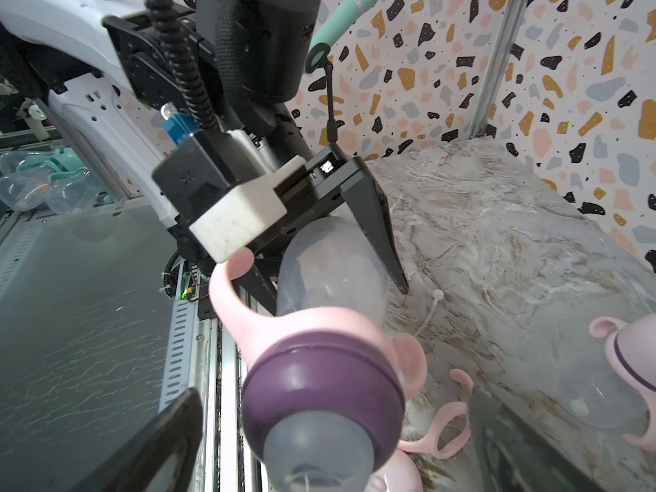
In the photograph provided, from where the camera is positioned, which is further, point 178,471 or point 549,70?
point 549,70

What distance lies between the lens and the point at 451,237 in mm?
565

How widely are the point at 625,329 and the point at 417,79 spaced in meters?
0.662

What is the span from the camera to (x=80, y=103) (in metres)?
0.334

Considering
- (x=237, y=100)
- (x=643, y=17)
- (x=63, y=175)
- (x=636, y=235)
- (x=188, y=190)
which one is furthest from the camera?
(x=63, y=175)

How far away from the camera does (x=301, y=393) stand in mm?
86

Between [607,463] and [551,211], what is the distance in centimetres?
44.3

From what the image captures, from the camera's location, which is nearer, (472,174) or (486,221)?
(486,221)

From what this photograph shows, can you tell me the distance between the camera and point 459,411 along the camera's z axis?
31.7cm

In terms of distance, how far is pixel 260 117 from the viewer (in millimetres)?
194

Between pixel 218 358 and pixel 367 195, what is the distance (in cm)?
39.2

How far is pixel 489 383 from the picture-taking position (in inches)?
15.33

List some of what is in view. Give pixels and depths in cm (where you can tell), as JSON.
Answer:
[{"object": "loose pink handle ring", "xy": [438, 430]}, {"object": "pink two-handled ring", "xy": [315, 324]}, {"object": "collar", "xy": [324, 387], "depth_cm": 8.5}]

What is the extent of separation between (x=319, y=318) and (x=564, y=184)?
31.06 inches

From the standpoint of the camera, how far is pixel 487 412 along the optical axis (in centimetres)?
8.3

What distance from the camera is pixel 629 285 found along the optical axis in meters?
0.466

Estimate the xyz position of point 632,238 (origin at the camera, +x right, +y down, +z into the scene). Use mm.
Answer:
(603, -14, 524)

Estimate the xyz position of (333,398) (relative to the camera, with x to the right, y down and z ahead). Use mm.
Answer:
(2, 44, 85)
